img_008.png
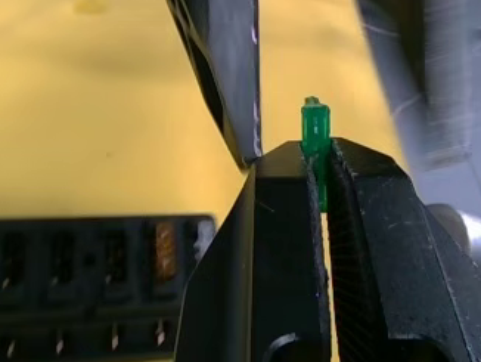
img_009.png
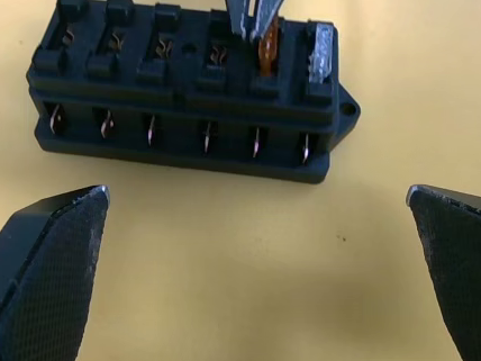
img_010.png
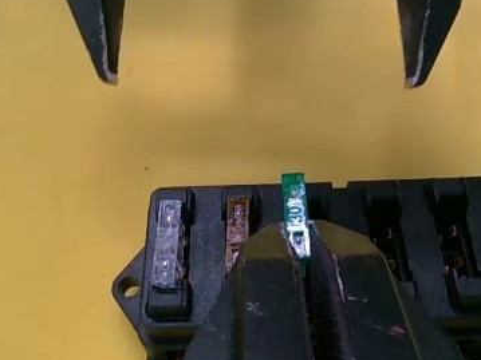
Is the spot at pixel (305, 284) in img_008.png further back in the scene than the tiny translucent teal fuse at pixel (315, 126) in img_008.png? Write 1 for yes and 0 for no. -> 0
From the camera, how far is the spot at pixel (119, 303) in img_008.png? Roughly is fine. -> 0.18 m.
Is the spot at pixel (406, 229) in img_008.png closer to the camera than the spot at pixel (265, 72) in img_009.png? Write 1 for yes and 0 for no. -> 1
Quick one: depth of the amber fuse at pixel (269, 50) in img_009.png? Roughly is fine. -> 0.12 m.
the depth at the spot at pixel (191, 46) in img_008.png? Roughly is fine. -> 0.11 m.
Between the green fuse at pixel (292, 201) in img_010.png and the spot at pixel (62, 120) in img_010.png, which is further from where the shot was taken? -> The spot at pixel (62, 120) in img_010.png.
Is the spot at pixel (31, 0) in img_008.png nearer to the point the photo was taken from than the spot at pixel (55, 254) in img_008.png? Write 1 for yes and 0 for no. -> 0
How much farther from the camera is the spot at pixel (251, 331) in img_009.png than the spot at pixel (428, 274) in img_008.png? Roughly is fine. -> 0.06 m.
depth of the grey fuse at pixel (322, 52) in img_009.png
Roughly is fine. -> 0.12 m.
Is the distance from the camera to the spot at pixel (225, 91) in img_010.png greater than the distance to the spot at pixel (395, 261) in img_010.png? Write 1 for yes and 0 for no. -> 1
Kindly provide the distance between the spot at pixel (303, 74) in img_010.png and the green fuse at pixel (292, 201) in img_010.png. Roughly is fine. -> 0.09 m.
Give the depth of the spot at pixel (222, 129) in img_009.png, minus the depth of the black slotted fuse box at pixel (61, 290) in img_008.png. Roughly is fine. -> -0.05 m.
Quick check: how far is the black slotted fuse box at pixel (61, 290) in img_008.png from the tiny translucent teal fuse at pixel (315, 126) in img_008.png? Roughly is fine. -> 0.12 m.
